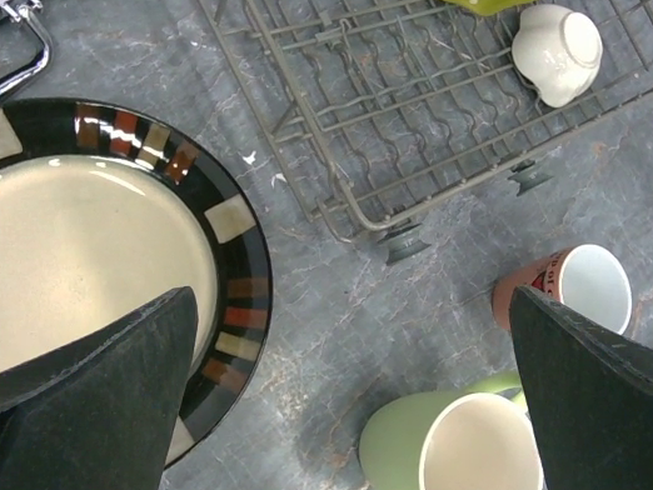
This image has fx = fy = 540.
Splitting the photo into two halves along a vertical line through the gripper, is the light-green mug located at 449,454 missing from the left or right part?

Left.

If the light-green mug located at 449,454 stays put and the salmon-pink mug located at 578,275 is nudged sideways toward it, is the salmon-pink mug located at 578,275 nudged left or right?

Left.

